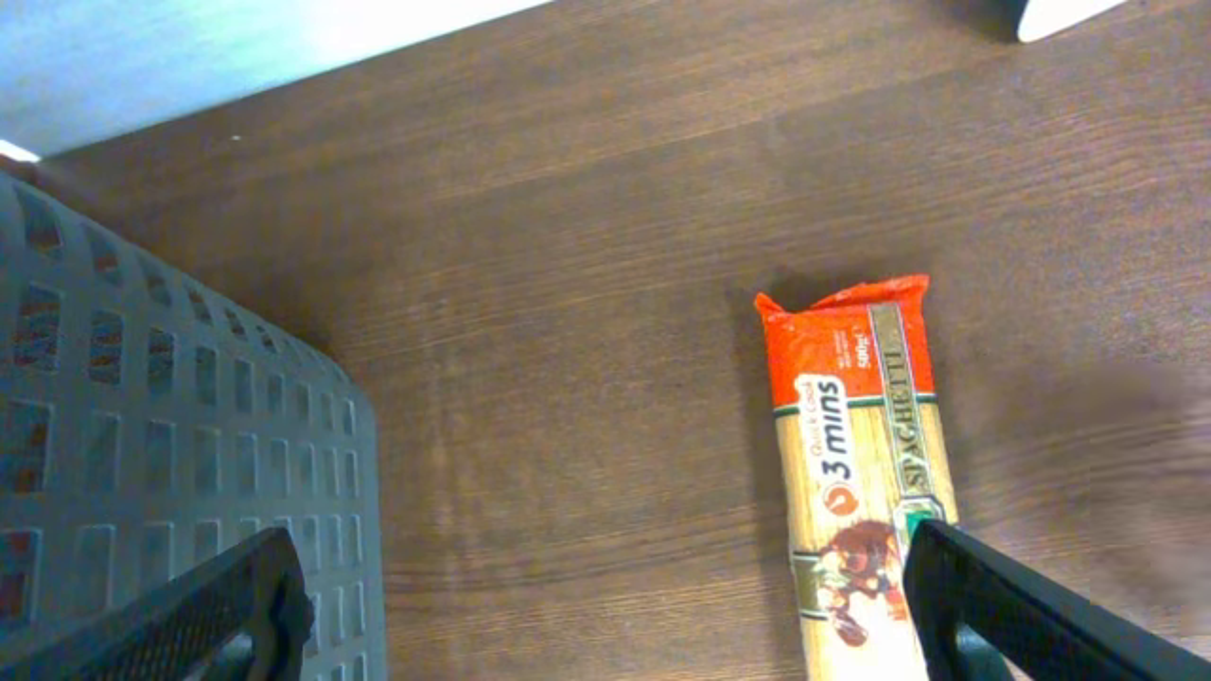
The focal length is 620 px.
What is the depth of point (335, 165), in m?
0.475
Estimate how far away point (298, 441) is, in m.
0.305
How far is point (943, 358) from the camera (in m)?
0.352
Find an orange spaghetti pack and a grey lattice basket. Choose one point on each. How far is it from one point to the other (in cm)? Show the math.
Orange spaghetti pack: pixel (852, 371), depth ≈ 32.4 cm
Grey lattice basket: pixel (186, 436), depth ≈ 22.9 cm
Gap across the image ≈ 28.9 cm
Depth gap = 32.4 − 22.9 = 9.5 cm
Straight-line distance = √(gap across the image² + depth gap²) = √(28.9² + 9.5²) = 30.4 cm
